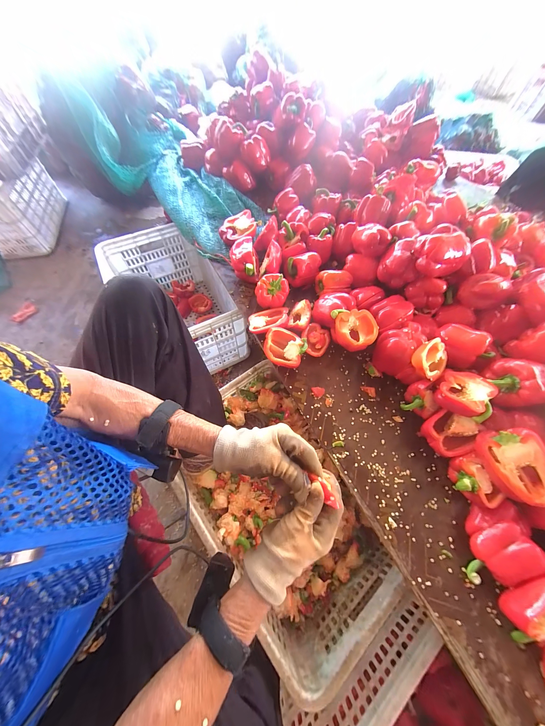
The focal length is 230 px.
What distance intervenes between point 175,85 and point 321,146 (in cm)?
103.8

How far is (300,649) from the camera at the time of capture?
0.447 m

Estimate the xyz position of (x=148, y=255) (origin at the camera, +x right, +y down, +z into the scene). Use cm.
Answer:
(-48.5, -42.2, 90.8)

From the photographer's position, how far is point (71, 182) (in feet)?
4.273

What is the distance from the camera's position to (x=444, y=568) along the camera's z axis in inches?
14.68

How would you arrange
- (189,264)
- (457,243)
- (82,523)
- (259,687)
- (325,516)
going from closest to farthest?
1. (82,523)
2. (325,516)
3. (259,687)
4. (457,243)
5. (189,264)

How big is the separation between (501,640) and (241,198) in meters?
1.116

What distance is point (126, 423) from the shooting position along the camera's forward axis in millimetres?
290

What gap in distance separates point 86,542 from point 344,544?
1.873 feet

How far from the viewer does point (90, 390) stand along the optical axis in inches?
11.19

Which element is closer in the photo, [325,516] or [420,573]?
[325,516]

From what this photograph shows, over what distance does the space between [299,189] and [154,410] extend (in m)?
0.829

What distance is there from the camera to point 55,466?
7.40 inches

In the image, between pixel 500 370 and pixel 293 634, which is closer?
pixel 500 370

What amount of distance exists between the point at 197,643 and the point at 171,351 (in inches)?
14.55

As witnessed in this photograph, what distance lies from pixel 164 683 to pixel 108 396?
289 mm

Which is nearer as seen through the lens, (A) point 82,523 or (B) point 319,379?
(A) point 82,523

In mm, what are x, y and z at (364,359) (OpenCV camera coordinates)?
(215, -7, 544)

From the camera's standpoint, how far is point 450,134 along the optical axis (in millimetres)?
1535

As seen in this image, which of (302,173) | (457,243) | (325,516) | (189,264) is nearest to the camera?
(325,516)

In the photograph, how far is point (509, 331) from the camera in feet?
1.618

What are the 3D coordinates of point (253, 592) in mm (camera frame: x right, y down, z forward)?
(-21, 246, 248)

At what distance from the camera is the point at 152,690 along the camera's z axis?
0.218m
